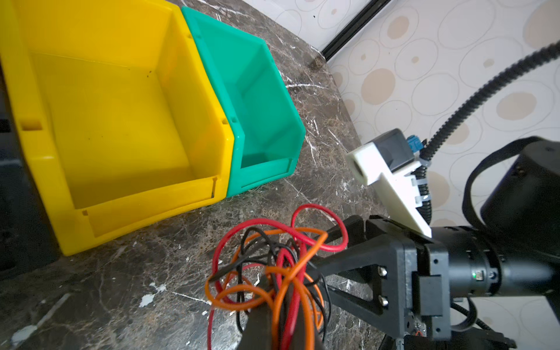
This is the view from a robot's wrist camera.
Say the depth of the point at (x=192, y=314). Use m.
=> 0.178
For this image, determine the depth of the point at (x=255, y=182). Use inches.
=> 9.2
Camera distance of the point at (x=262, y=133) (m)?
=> 0.308
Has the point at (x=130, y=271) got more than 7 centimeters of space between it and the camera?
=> yep
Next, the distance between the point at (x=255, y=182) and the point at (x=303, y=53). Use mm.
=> 489
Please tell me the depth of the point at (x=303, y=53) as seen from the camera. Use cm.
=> 57.1
